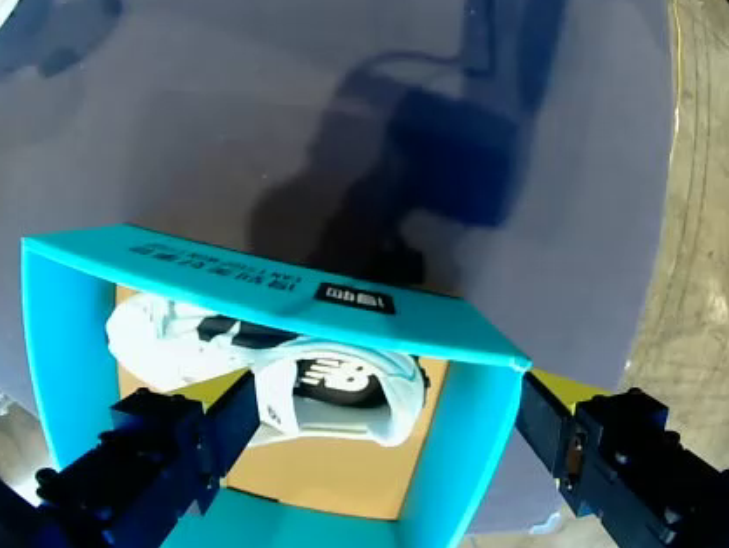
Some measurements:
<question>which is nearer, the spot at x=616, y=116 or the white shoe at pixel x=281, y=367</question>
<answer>the white shoe at pixel x=281, y=367</answer>
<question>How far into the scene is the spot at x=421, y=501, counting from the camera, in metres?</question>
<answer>0.327 metres</answer>
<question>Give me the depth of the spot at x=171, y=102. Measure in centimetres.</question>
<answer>30.4 centimetres</answer>
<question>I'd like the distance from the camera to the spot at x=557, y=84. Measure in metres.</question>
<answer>0.303 metres</answer>
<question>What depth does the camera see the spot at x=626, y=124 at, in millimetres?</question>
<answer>309 millimetres</answer>
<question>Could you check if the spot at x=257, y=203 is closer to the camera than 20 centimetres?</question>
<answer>no</answer>
